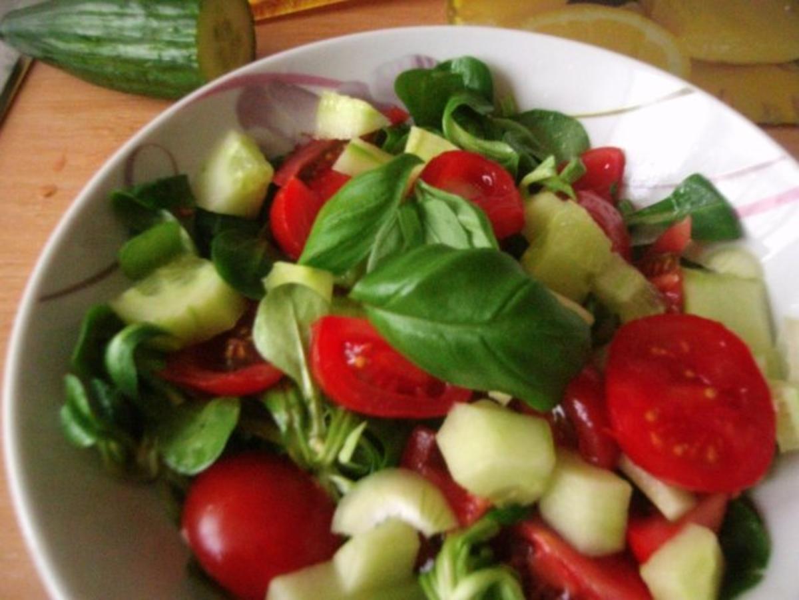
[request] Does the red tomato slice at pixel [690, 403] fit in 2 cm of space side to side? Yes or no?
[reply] no
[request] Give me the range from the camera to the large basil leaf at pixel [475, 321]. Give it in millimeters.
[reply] 274
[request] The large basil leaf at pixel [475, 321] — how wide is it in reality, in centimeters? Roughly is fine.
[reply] 3
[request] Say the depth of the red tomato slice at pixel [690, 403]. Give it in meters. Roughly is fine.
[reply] 0.29
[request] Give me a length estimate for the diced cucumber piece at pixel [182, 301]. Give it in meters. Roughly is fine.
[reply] 0.04
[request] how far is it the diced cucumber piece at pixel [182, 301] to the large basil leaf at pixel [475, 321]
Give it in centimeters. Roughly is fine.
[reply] 9
